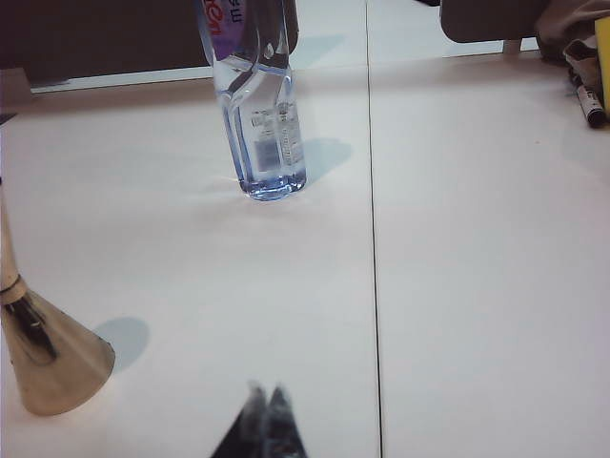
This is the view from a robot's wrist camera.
Query: Find the distance between point (432, 152) and the camera.
A: 414 millimeters
B: 889 millimeters
Result: A: 414 millimeters
Query: Which one is closer to the lens, point (502, 13) or point (293, 274), in this image?
A: point (293, 274)
B: point (502, 13)
Result: A: point (293, 274)
Query: Check whether the distance from the camera to point (130, 77) exceeds 1000 millimeters.
A: Yes
B: No
Result: B: No
